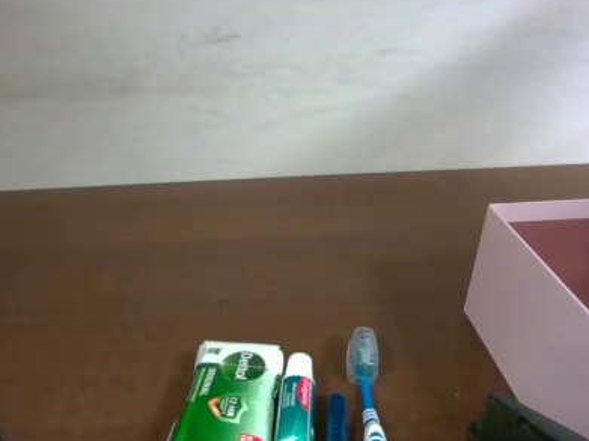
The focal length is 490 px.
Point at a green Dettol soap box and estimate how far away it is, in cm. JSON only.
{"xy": [219, 438], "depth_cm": 26.4}
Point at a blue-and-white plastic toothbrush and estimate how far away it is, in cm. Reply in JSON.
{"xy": [363, 346], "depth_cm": 32.5}
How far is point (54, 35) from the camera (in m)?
0.547
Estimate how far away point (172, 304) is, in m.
0.416
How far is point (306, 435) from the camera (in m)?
0.274
